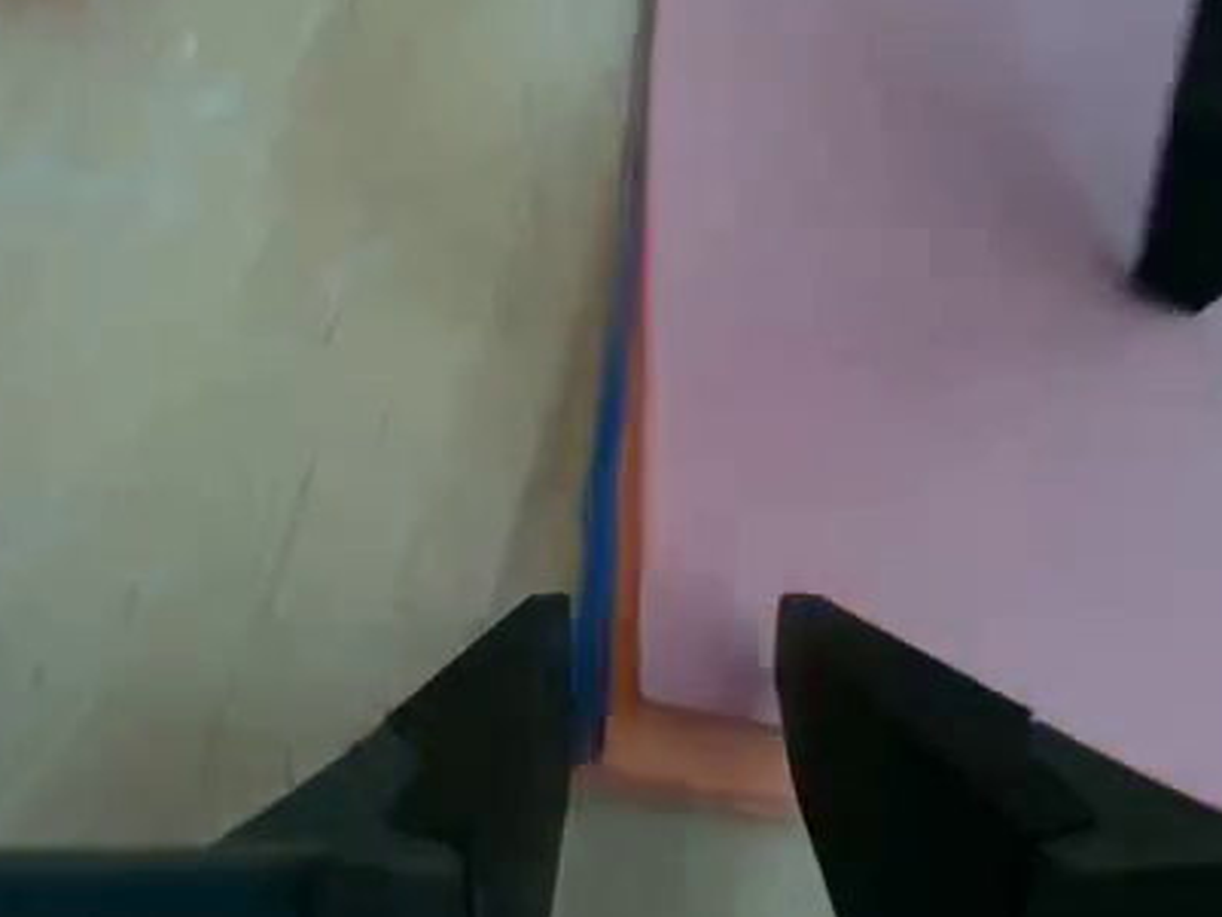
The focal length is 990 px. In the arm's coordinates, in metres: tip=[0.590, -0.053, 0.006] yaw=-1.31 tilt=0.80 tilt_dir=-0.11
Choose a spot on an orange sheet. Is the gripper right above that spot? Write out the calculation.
Orange sheet: at (687, 750)
Spot straight below the gripper: (645, 670)
Gap right in the image ~ 0.006 m
Gap up in the image ~ -0.009 m
Image right, in the arm's axes = (cos(yaw), sin(yaw)) = (cos(-1.31), sin(-1.31)) = (0.258, -0.966)
Image up, in the arm's axes = (-sin(yaw), cos(yaw)) = (0.966, 0.258)
Move = gap right * image right + gap up * image up = 0.006 * (0.258, -0.966) + (-0.009) * (0.966, 0.258) = (-0.007, -0.008) m
Target = tip + move = (0.590, -0.053) + (-0.007, -0.008) = (0.583, -0.061) m
Length of the move = sqrt((-0.007)**2 + (-0.008)**2) = 0.011 m
Lined up (within 0.02 m)? 0.011 < 0.02, so yes
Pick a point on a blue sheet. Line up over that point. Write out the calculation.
Blue sheet: at (604, 516)
Spot straight below the gripper: (645, 670)
Gap right in the image ~ -0.006 m
Gap up in the image ~ 0.018 m
Image right, in the arm's axes = (cos(yaw), sin(yaw)) = (cos(-1.31), sin(-1.31)) = (0.258, -0.966)
Image up, in the arm's axes = (-sin(yaw), cos(yaw)) = (0.966, 0.258)
Move = gap right * image right + gap up * image up = -0.006 * (0.258, -0.966) + 0.018 * (0.966, 0.258) = (0.016, 0.010) m
Target = tip + move = (0.590, -0.053) + (0.016, 0.010) = (0.606, -0.043) m
Length of the move = sqrt(0.016**2 + 0.010**2) = 0.019 m
Lined up before the move (within 0.02 m)? 0.019 < 0.02, so yes
